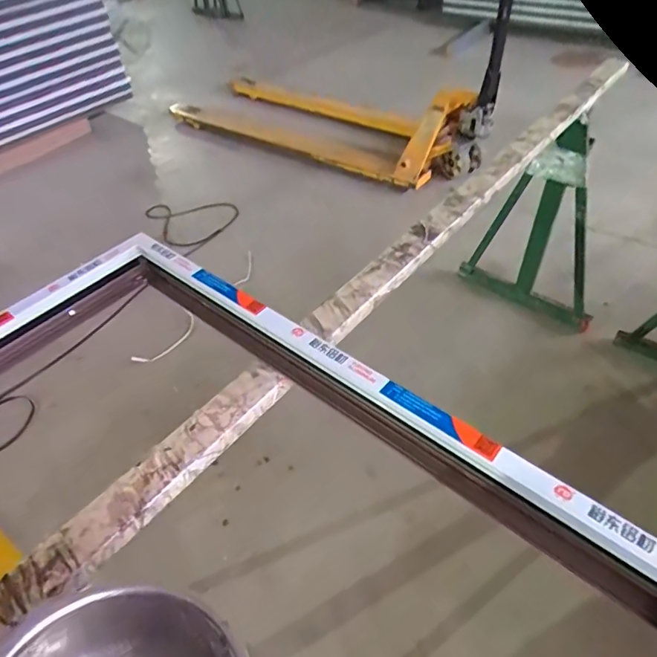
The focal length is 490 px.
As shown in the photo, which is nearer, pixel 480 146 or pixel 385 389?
pixel 385 389

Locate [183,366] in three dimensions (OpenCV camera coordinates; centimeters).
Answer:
(-55.2, 14.3, 185.8)

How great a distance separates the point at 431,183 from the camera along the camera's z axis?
2622 mm

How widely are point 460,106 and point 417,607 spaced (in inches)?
91.08

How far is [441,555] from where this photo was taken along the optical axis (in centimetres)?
128.7

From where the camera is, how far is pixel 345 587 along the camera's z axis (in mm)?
1252

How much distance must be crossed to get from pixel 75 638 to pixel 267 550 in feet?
3.321

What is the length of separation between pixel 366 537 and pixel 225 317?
85.5cm

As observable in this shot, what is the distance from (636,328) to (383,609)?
1266 mm

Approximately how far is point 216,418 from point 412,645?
86.3 centimetres

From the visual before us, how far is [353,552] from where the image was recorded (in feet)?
4.315

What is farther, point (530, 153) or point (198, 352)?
point (198, 352)

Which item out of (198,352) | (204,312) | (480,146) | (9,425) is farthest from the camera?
(480,146)

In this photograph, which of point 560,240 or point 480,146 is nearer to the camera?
point 560,240

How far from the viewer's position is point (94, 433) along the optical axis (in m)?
1.719

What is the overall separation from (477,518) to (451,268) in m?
1.213

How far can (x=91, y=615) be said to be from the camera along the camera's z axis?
0.404 m

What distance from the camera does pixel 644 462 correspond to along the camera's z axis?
4.663 ft

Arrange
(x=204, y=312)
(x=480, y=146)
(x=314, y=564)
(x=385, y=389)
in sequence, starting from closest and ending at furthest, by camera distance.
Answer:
(x=385, y=389) < (x=204, y=312) < (x=314, y=564) < (x=480, y=146)

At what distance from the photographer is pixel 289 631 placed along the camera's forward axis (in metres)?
1.188

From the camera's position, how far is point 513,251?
1846mm

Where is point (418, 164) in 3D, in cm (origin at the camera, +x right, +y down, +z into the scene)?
(46.8, -85.0, 253.2)

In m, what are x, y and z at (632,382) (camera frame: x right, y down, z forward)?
(1.046, 0.185, 1.679)
